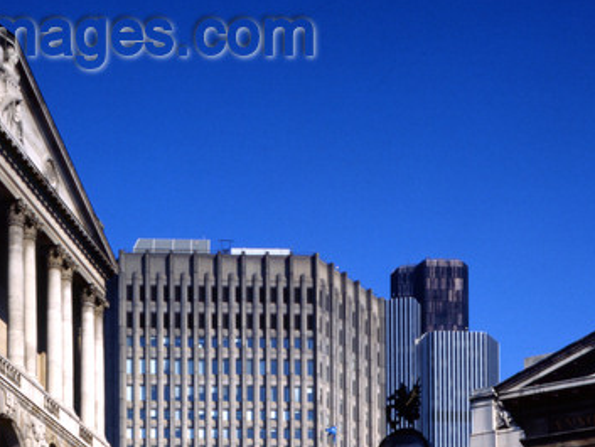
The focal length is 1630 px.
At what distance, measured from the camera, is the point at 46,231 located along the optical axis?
70.6m

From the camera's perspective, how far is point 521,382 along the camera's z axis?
6230 cm

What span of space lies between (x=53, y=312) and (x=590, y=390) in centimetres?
2450

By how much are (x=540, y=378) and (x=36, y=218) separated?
73.0ft

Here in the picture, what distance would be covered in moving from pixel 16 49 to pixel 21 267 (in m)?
8.91

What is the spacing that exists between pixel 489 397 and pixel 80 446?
18257mm

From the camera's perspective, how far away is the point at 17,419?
210 feet

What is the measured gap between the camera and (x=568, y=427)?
61520 mm

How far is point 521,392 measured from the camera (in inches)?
2440

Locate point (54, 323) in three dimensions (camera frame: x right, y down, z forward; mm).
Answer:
(-10708, 4386, 71746)

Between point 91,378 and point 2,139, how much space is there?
16.2 meters

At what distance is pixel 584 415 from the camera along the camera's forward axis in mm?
61168

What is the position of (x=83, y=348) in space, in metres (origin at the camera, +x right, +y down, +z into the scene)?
(-10.12, 5.90, 76.92)

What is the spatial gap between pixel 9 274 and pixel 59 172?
801 cm

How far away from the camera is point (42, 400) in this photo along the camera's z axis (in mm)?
67308

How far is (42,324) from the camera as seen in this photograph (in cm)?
7354

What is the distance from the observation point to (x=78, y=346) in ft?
256

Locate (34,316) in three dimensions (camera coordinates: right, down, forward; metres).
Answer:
(-10.98, 3.87, 67.87)
